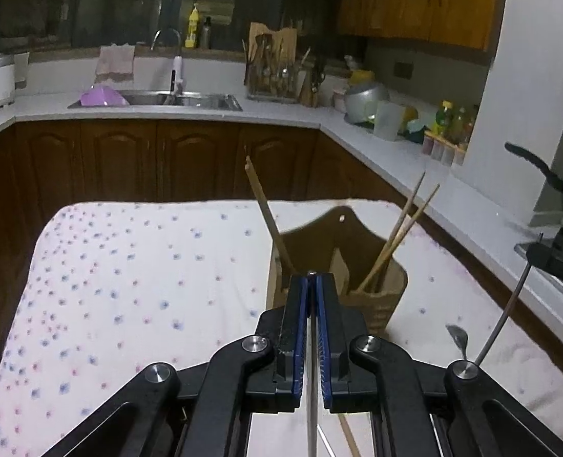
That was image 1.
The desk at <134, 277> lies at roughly 0.4 m from the camera.
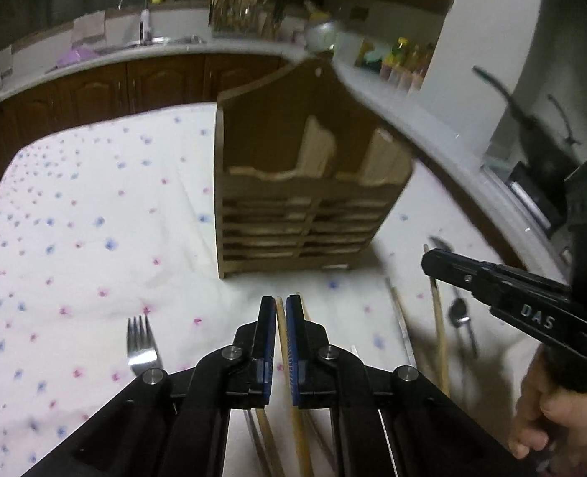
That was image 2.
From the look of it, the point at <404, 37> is 0.9 m from the camera.
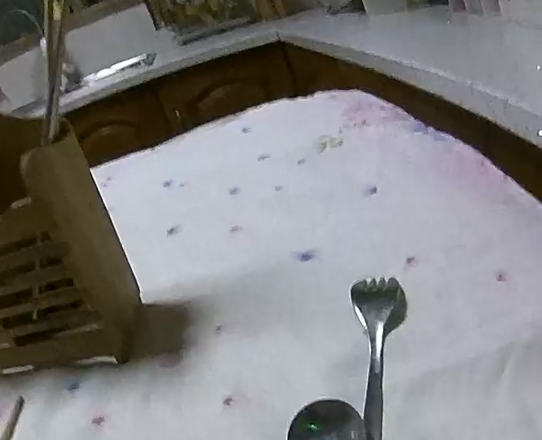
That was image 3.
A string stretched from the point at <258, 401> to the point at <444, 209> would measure 0.2 m.
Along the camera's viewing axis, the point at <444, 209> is 0.4 m out.
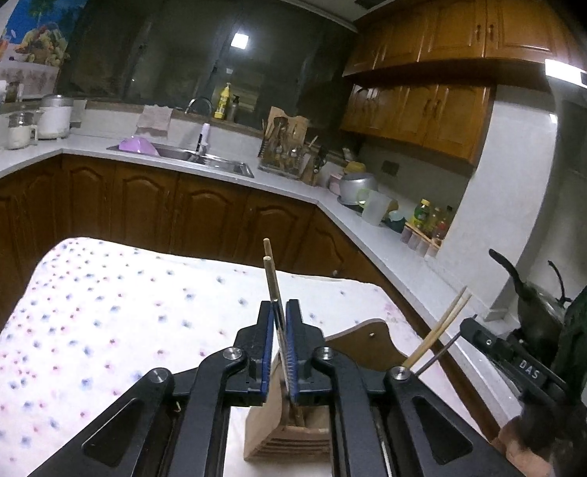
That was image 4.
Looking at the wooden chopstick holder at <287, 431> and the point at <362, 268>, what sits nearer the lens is the wooden chopstick holder at <287, 431>.
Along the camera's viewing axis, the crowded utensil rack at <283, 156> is 1.5 m out.
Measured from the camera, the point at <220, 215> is 1.2 m away.
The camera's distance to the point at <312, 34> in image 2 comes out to 1.0 m.
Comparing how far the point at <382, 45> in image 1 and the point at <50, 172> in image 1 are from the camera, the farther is the point at <382, 45> in image 1.
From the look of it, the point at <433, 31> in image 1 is 0.9 m from the camera.
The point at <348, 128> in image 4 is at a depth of 1.6 m.
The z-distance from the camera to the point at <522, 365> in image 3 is 0.2 m.
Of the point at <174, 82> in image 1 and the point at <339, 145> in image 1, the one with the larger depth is the point at <174, 82> in image 1.
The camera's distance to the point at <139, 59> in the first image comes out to 1.4 m.
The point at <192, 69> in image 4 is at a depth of 1.3 m.
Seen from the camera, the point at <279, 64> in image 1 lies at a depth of 1.5 m.
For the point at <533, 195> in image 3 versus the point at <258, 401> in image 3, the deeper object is the point at <533, 195> in image 3.
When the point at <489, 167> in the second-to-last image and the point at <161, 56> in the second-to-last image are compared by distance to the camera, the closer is the point at <489, 167> in the second-to-last image.
